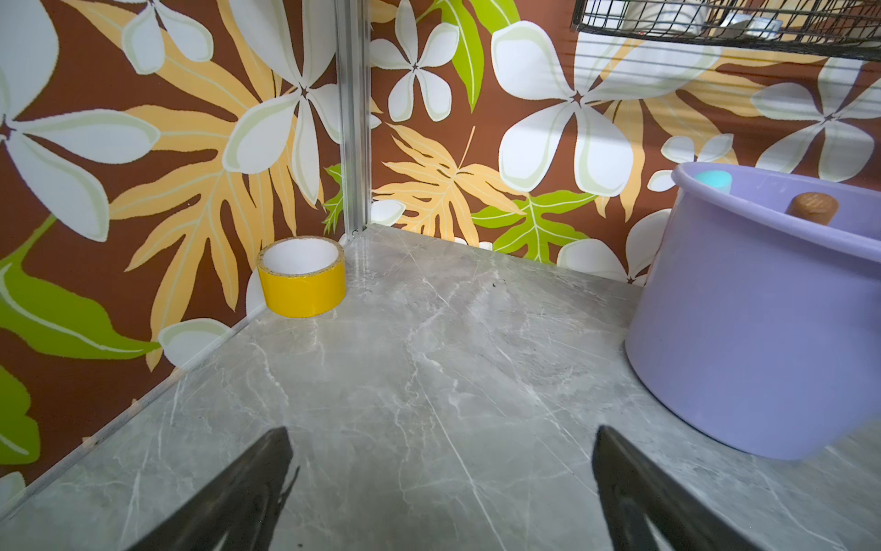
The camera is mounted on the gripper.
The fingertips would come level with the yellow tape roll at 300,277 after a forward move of 0.213 meters.
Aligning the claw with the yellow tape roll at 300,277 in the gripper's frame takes 0.138 meters to the left and 0.056 meters down.
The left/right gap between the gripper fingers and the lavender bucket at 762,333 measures 0.216 meters to the right.
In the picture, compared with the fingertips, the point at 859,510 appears lower.
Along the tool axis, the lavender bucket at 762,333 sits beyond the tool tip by 0.103 meters.
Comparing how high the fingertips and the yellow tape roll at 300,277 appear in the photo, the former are lower.
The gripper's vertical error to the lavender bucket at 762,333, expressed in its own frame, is 0.038 meters down.
